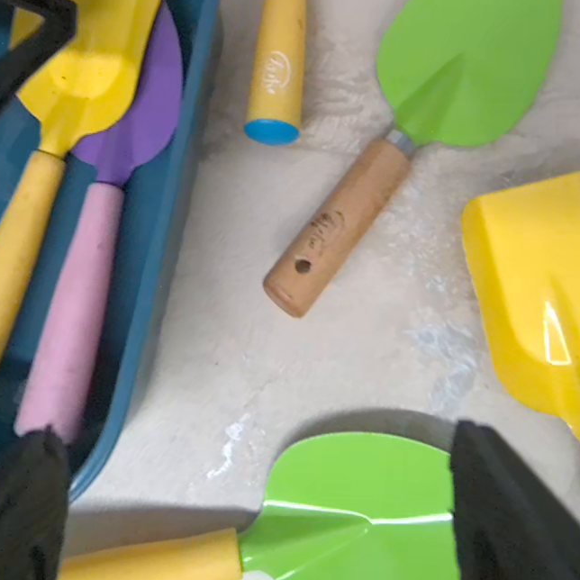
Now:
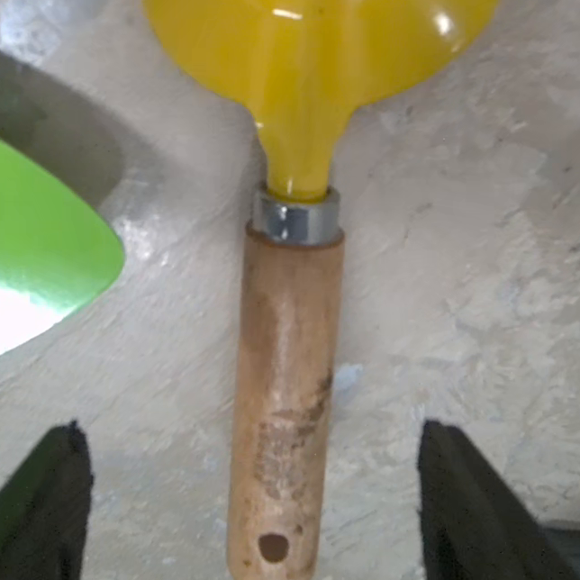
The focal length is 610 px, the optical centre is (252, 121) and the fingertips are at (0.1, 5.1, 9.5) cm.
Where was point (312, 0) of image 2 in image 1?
[570, 353]
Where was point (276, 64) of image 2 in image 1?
[565, 389]
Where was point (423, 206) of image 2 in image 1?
out of view
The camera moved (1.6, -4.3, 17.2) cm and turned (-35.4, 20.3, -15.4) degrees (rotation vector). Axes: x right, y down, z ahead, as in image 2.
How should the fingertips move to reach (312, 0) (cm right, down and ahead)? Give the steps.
Same point in image 1: (570, 353)
Lens distortion: small
Without the rotation = (570, 353) rotated by (35.4, -20.3, 15.4) degrees = (303, -2)
Parallax in x = 303 − 312 = -9 px, too small to triangulate
Depth ≈ 11.7 cm
Right of the camera = (x − centre x) × depth ÷ focal length = (312 − 252) × 11.7 ÷ 610 = 1.2 cm
Down from the camera = (y − centre y) × depth ÷ focal length = (0 − 121) × 11.7 ÷ 610 = -2.3 cm
Offset = (right, down, depth) − fingertips = (1.2, -2.3, 11.7) − (0.1, 5.1, 9.5) = (1.1, -7.4, 2.2) cm
Would the fingertips close on that exact spot? no
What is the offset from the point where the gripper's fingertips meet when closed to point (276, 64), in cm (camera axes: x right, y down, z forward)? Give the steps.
Same point in image 1: (565, 389)
Lens distortion: small, but non-square pixels can throw off triangulation
Depth ≈ 12.0 cm
Right of the camera = (x − centre x) × depth ÷ focal length = (276 − 252) × 12.0 ÷ 610 = 0.5 cm
Down from the camera = (y − centre y) × depth ÷ focal length = (64 − 121) × 12.0 ÷ 610 = -1.1 cm
Offset = (right, down, depth) − fingertips = (0.5, -1.1, 12.0) − (0.1, 5.1, 9.5) = (0.4, -6.2, 2.5) cm
Would the fingertips close on that exact spot? no
